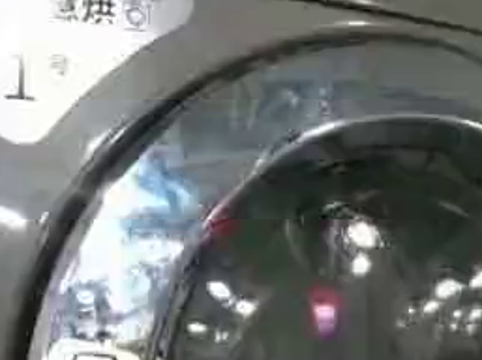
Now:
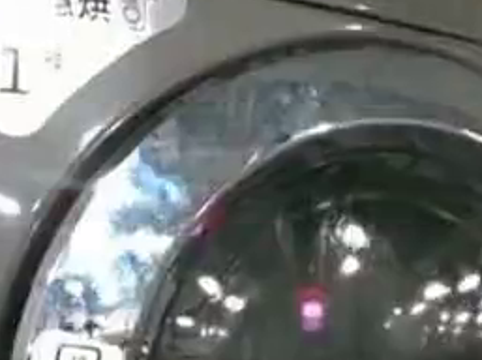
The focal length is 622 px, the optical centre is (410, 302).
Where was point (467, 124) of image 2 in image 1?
[476, 118]
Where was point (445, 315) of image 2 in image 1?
[458, 313]
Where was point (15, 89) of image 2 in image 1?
[21, 95]
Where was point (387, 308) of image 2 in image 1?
[399, 307]
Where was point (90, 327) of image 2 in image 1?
[102, 336]
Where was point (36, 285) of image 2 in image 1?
[48, 295]
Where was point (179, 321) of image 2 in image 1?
[192, 327]
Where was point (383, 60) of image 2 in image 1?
[390, 56]
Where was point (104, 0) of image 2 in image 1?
[108, 3]
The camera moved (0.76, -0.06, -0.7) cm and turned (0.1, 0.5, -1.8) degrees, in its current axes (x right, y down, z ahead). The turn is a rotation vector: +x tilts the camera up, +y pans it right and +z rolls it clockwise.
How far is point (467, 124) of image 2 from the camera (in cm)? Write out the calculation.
Same point in image 1: (476, 118)
Lens distortion: small
With the camera's turn undone = (476, 118) rotated by (-0.1, -0.5, 1.8) degrees = (476, 121)
Parallax in x = 476 - 467 = 9 px, too small to triangulate
Depth ≈ 52.5 cm
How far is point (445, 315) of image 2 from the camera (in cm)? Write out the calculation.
Same point in image 1: (458, 313)
Lens distortion: small
With the camera's turn undone = (458, 313) rotated by (-0.1, -0.5, 1.8) degrees = (452, 315)
Parallax in x = 452 - 445 = 7 px, too small to triangulate
Depth ≈ 54.1 cm
